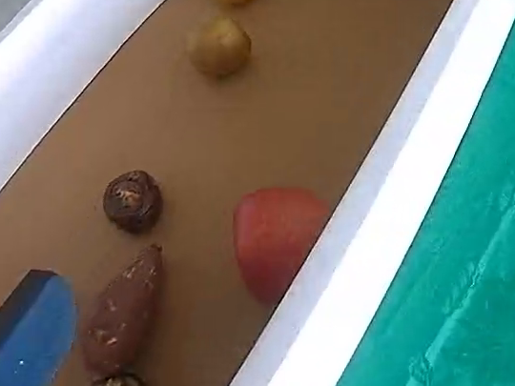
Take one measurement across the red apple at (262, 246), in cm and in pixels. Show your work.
Physical size ≈ 5.5 cm
Endpoints: (243, 280), (297, 188)
Size in pixels = √((297 − 243)² + (280 − 188)²) = 107 px
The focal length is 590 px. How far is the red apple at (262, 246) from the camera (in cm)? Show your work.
Depth = focal length × physical size ÷ size in pixels = 590 × 5.5 ÷ 107 = 30.3 cm
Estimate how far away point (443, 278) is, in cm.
32.0
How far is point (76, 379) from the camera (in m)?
0.306
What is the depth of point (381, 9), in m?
0.462
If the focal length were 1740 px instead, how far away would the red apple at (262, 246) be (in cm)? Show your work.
Depth = focal length × physical size ÷ size in pixels = 1740 × 5.5 ÷ 107 = 89.4 cm
